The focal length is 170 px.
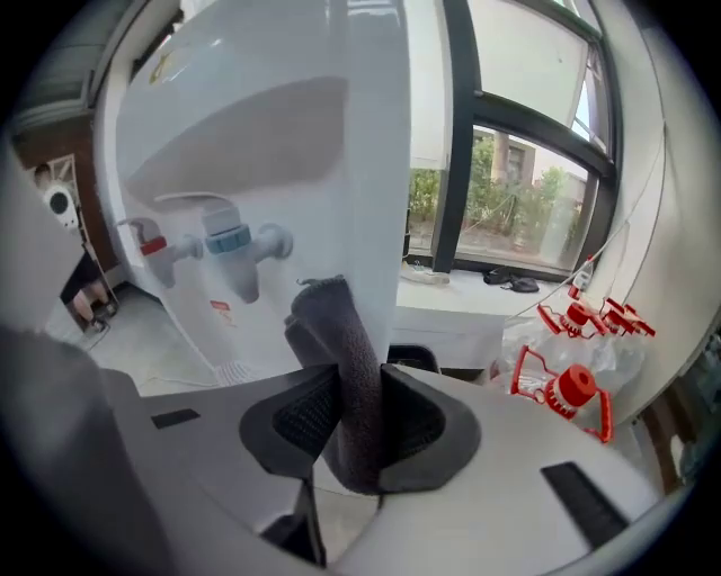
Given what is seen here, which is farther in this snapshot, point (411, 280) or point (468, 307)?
point (411, 280)

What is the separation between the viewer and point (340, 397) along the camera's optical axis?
0.094 meters

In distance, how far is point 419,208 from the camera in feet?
2.171

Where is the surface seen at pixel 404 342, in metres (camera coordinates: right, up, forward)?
(0.151, -0.202, 0.576)

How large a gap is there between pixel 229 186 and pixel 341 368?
155mm

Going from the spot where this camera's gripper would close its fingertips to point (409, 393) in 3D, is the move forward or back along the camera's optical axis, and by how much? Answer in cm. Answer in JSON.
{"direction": "back", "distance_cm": 3.1}

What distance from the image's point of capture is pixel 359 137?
0.236 feet

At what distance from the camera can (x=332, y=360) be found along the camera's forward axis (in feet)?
0.325

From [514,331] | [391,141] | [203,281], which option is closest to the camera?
[391,141]

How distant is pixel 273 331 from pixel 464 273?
0.743 meters

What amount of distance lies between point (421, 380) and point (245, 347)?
0.230 meters

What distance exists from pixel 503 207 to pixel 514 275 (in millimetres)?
309

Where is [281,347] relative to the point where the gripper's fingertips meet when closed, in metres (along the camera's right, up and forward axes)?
(-0.090, -0.021, 0.080)

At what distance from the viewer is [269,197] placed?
0.103 metres

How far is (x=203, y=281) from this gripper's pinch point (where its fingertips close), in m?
0.192

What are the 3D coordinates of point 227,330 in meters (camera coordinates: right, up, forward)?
(-0.181, -0.060, 0.190)

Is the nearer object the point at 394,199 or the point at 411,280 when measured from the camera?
the point at 394,199

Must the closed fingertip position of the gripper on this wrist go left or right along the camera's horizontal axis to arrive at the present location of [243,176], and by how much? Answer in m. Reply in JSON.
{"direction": "left", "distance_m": 0.077}

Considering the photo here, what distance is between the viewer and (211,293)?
6.41 inches

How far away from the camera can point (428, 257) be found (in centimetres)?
69.3

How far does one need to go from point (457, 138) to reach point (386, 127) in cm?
62.5

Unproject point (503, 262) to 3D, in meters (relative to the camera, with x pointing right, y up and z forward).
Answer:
(0.636, 0.103, 0.640)

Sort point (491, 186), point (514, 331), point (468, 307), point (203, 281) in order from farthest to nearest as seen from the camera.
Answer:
point (491, 186)
point (468, 307)
point (514, 331)
point (203, 281)

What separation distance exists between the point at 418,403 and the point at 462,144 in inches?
27.99

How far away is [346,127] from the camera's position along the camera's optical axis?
0.069 metres

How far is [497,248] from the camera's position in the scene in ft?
2.192

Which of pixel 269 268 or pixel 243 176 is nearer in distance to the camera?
pixel 243 176
